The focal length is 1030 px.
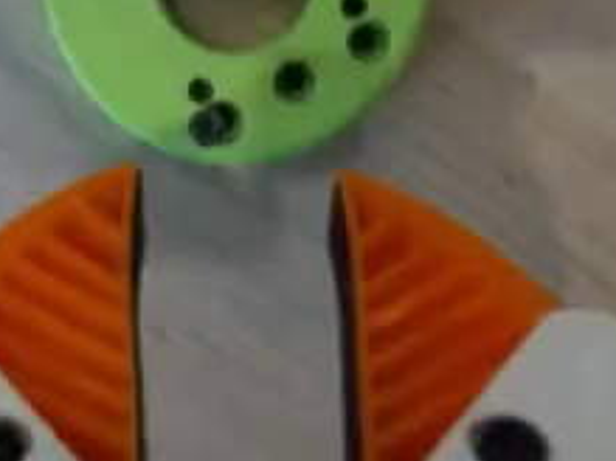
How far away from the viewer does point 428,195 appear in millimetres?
258

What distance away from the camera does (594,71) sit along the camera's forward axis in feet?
0.83

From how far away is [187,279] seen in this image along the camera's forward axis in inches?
10.31

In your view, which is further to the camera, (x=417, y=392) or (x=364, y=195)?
(x=364, y=195)

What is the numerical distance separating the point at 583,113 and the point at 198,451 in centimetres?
13.0

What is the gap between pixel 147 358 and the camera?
266 mm

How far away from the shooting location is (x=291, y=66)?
23.8cm

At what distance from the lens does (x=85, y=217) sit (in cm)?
16.4

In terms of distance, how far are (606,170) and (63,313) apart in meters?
0.16

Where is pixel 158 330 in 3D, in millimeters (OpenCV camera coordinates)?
(-39, 26, 264)

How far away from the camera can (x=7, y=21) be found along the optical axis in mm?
243

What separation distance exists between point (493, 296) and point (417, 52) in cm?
11.2

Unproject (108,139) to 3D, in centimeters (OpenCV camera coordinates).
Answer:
(-5.0, -2.3, 25.1)

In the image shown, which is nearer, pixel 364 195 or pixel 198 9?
pixel 364 195

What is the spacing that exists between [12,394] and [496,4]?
0.16m

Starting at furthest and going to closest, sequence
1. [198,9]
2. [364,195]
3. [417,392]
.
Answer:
[198,9] > [364,195] > [417,392]

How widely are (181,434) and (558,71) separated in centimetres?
13.3

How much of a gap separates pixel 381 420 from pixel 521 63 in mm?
141

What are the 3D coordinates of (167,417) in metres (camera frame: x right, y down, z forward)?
(-0.037, 0.049, 0.270)

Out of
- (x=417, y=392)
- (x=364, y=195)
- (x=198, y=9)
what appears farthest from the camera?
(x=198, y=9)

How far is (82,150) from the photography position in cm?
25.1

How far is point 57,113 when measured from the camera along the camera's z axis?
0.818ft

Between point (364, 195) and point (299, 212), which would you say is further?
point (299, 212)
